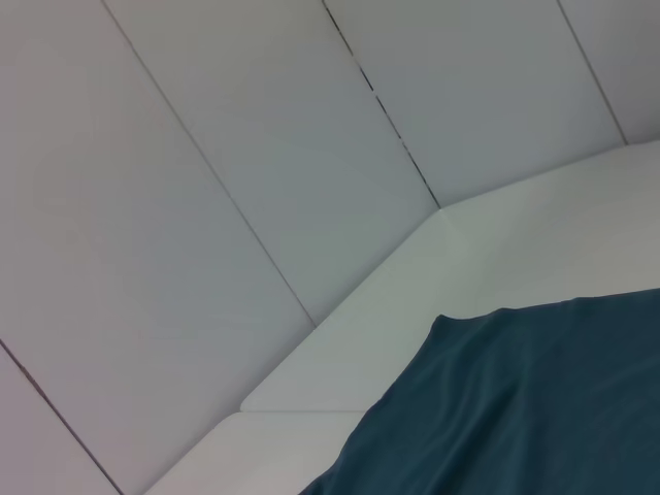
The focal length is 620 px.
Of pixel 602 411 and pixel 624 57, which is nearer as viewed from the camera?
pixel 602 411

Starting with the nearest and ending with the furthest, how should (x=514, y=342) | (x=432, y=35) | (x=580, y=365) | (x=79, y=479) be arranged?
(x=580, y=365), (x=514, y=342), (x=79, y=479), (x=432, y=35)

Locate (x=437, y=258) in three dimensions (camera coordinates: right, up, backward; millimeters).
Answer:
(161, -13, -988)

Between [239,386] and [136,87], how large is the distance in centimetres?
46.5

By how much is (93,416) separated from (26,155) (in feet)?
1.140

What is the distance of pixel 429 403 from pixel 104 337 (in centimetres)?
46.7

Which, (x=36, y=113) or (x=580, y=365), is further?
(x=36, y=113)

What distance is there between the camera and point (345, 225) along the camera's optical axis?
44.05 inches

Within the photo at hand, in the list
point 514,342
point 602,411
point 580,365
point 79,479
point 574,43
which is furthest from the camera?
point 574,43

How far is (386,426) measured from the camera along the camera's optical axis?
0.604 meters

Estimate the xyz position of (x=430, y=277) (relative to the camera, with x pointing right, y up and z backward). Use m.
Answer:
(0.140, -0.041, -0.925)

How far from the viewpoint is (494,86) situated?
1041mm

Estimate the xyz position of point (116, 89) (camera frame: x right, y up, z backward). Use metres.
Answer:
(-0.311, 0.228, -0.892)

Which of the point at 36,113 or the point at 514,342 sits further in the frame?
the point at 36,113

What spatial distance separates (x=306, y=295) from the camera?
41.14 inches

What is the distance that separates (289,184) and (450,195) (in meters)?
0.351

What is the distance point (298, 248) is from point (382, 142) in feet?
0.968

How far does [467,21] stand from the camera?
101.1 centimetres

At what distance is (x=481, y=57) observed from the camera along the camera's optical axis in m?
1.030

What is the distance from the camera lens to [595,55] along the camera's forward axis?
0.914 m

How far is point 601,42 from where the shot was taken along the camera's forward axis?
90.0 centimetres

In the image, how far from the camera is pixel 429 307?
826 millimetres

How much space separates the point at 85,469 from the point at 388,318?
0.439m
